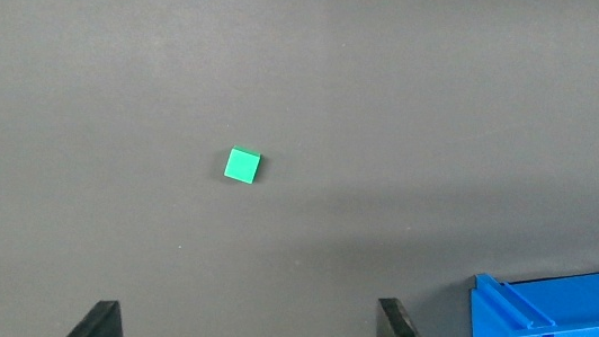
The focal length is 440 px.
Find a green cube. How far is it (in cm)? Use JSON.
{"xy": [243, 161], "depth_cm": 55.8}
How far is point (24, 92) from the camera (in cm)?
55.5
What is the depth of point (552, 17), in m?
0.55
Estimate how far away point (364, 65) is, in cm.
55.5
